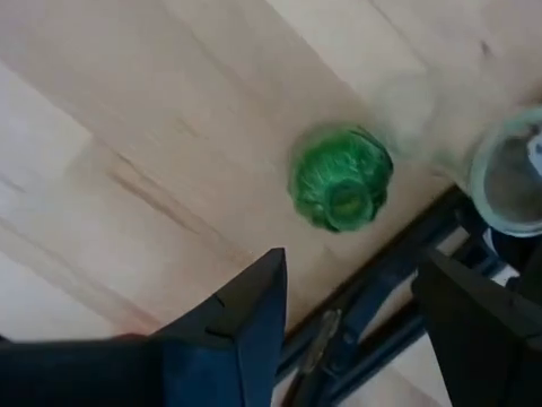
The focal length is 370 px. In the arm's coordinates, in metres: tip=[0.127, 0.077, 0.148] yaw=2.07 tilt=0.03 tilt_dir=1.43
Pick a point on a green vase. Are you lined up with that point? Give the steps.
Green vase: at (342, 180)
Spot straight below the gripper: (340, 172)
Offset right in the image: about 0.001 m
Offset up in the image: about -0.004 m
Image right, in the arm's axes = (cos(yaw), sin(yaw)) = (cos(2.07), sin(2.07)) = (-0.479, 0.878)
Image up, in the arm's axes = (-sin(yaw), cos(yaw)) = (-0.878, -0.479)
Move = offset right * image right + offset up * image up = 0.001 * (-0.479, 0.878) + (-0.004) * (-0.878, -0.479) = (0.003, 0.003) m
Goal = tip + move = (0.127, 0.077) + (0.003, 0.003) = (0.130, 0.080) m
Distance to move = sqrt(0.003^2 + 0.003^2) = 0.004 m
Lined up (within 0.02 m)? 0.004 < 0.02, so yes
